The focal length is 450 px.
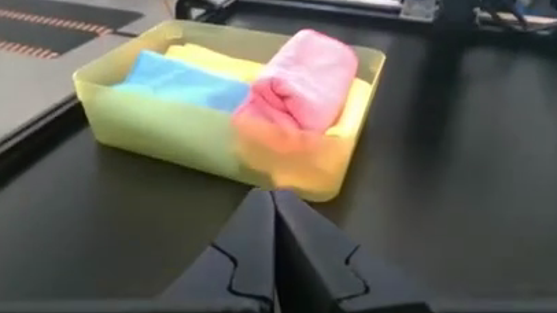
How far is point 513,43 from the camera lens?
26.38 inches

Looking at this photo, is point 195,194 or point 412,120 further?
point 412,120

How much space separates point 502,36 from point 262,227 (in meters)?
0.719

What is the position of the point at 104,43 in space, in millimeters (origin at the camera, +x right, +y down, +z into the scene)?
(-1161, -755, 2826)

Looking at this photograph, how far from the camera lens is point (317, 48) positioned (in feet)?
1.429

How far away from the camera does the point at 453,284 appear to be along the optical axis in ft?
0.983

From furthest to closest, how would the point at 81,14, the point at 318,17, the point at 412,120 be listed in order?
the point at 81,14, the point at 318,17, the point at 412,120

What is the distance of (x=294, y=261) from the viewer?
0.083 meters

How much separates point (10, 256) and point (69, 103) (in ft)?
0.637

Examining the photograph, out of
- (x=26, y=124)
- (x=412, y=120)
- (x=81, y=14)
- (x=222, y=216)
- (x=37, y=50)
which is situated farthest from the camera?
(x=81, y=14)

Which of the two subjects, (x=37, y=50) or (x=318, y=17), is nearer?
(x=318, y=17)

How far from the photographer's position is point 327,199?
0.361 m

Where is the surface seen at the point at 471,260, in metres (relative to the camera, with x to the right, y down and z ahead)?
(0.129, 0.070, 0.319)

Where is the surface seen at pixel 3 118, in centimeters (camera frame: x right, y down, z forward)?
(-135.9, -18.4, 204.8)

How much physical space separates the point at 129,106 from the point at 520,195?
327mm

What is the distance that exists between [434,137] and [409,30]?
1.017 feet

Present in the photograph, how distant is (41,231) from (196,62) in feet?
0.812

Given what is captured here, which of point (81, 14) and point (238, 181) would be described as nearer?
point (238, 181)

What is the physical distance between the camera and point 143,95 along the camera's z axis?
0.348m

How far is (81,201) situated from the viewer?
0.342 metres

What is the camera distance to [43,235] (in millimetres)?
308

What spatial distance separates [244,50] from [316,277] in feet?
1.506

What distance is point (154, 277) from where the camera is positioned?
0.937 ft
